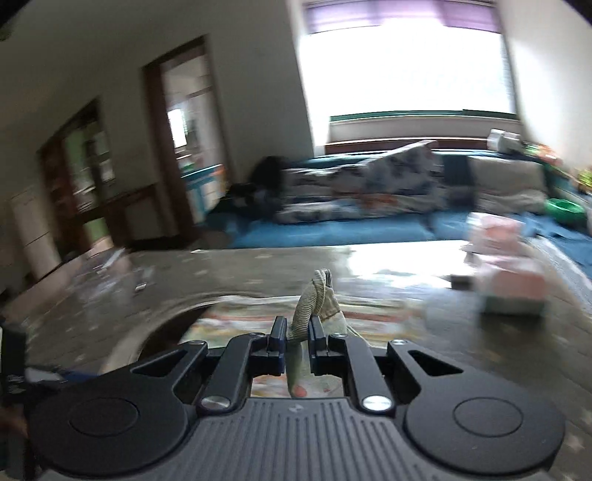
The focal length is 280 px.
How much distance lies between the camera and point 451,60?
6.069ft

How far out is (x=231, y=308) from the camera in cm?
44.2

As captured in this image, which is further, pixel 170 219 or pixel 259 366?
pixel 170 219

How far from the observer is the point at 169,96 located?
7.692ft

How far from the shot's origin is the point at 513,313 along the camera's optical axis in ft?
0.917

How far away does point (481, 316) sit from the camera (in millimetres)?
310

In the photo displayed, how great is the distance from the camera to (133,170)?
8.367 feet

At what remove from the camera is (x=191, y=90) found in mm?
3584

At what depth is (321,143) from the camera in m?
2.170

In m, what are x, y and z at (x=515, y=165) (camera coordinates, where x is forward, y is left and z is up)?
(1.362, -1.511, 0.624)

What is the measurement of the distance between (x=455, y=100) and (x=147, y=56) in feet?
10.179

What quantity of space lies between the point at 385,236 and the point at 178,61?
2565 mm

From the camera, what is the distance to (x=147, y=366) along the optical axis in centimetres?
7.1

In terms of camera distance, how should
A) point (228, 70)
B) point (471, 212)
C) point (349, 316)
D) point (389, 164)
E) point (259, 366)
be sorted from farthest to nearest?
point (228, 70)
point (389, 164)
point (471, 212)
point (349, 316)
point (259, 366)

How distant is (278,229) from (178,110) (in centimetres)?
315.9

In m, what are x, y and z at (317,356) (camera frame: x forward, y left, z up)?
(0.094, -0.008, -0.036)

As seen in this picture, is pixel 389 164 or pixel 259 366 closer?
pixel 259 366

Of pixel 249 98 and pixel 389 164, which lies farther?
pixel 249 98

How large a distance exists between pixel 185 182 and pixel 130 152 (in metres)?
0.773

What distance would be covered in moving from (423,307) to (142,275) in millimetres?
647

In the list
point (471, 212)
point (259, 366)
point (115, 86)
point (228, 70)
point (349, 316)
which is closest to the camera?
point (259, 366)

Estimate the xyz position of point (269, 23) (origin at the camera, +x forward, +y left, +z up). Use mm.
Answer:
(1587, 207, 1854)

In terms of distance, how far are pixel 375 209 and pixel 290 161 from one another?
2.676 ft
